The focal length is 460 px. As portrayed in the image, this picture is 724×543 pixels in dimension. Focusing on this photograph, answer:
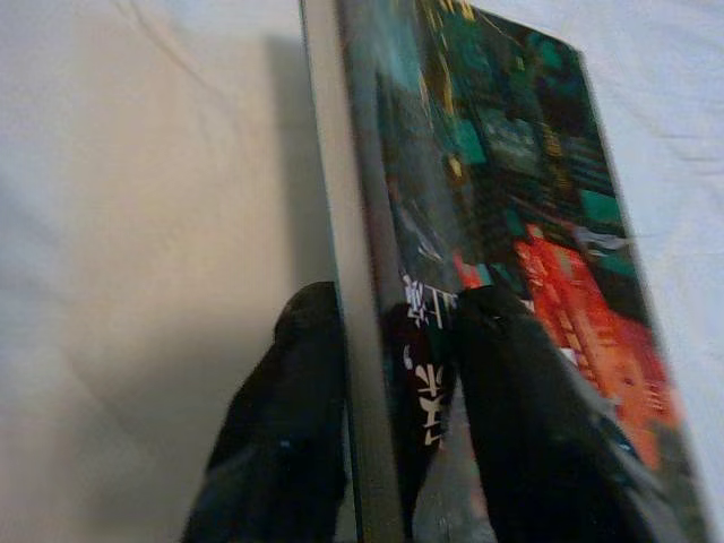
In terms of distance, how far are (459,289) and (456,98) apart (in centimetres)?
7.0

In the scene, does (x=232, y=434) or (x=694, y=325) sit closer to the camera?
(x=232, y=434)

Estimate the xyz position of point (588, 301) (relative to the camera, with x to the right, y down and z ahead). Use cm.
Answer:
(7.1, 0.9, 14.5)

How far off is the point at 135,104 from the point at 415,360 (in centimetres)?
11.8

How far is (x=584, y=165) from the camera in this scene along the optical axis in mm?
176

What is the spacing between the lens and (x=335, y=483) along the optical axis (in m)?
0.067

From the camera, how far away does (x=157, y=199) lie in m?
0.131

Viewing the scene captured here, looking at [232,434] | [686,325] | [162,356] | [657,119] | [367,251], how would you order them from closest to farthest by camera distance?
[232,434] < [367,251] < [162,356] < [686,325] < [657,119]

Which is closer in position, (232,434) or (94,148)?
(232,434)

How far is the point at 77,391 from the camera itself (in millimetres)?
111

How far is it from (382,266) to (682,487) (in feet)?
0.419

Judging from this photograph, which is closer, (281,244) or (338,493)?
(338,493)

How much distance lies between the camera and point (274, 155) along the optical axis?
0.147 m

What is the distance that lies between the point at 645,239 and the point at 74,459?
0.205m

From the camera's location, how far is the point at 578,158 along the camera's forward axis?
0.176 meters

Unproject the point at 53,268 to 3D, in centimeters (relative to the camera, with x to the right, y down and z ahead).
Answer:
(-8.0, -0.1, 11.9)

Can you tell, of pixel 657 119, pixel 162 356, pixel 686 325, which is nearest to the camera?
pixel 162 356

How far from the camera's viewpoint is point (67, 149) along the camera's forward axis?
13.0 centimetres

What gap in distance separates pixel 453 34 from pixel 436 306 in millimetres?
107

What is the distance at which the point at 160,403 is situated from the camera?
0.114 m

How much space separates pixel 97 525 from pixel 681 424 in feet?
0.558

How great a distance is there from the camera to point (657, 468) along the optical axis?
0.137m

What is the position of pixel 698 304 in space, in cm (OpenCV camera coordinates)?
(13.2, 1.3, 18.0)
